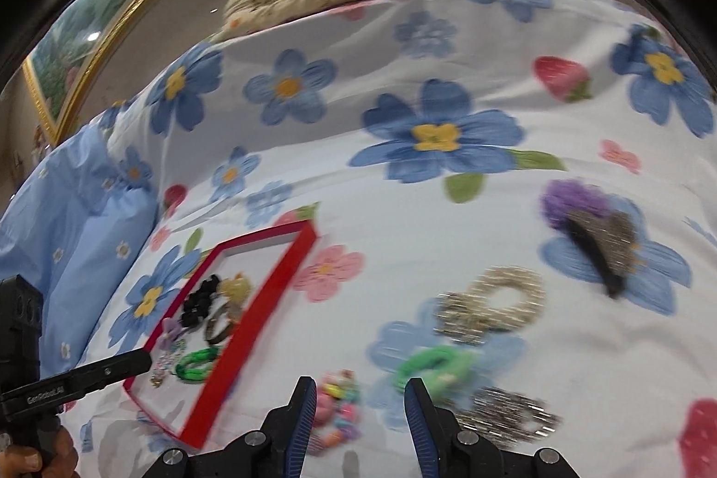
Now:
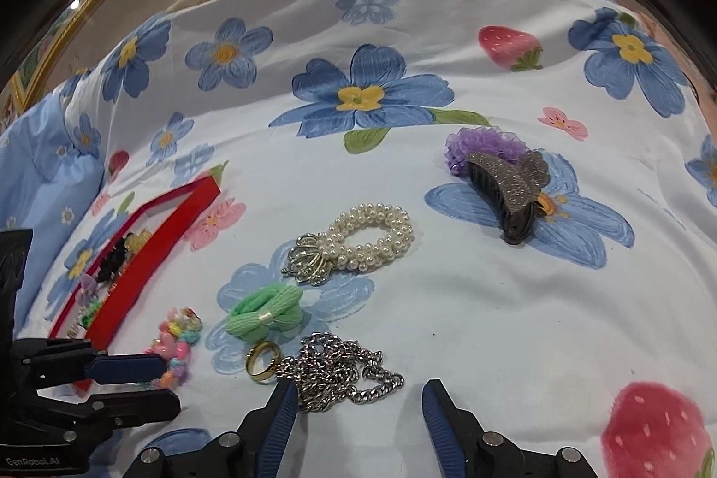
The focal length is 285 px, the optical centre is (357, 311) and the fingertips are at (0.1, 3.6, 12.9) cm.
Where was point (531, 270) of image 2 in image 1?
[630, 322]
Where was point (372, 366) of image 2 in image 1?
[537, 412]
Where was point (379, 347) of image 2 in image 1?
[539, 396]
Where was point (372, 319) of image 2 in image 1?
[529, 373]
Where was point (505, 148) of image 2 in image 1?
[593, 203]
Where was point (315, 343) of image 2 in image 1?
[486, 396]
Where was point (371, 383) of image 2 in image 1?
[538, 425]
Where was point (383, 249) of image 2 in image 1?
[526, 310]
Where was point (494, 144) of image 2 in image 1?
[584, 199]
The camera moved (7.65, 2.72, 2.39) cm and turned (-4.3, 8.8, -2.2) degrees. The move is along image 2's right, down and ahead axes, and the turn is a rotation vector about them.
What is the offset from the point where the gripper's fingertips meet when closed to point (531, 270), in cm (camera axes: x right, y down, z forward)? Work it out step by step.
Match in image 1: (630, 322)
Lens distortion: too large to triangulate
Depth by eye ≈ 14.3 cm
Right of the camera ≈ 10.2 cm
Down from the camera ≈ -2.4 cm
From the fingertips = (right, down, depth) - fingertips = (10.2, -2.4, 14.3) - (0.1, 3.6, 12.9) = (10.1, -6.0, 1.4) cm
If I closed now, would that point be between the fingertips? no
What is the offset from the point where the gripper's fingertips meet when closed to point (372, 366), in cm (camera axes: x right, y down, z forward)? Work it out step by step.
Match in image 1: (537, 412)
Lens distortion: too large to triangulate
Depth by eye ≈ 13.4 cm
Right of the camera = (x - centre x) × depth / focal length = (372 - 357) × 13.4 / 285 = 0.7 cm
Down from the camera = (y - centre y) × depth / focal length = (366 - 311) × 13.4 / 285 = 2.6 cm
From the fingertips = (right, down, depth) - fingertips = (0.7, 2.6, 13.4) - (0.1, 3.6, 12.9) = (0.6, -1.0, 0.5) cm
If I closed now, would that point be between the fingertips? maybe
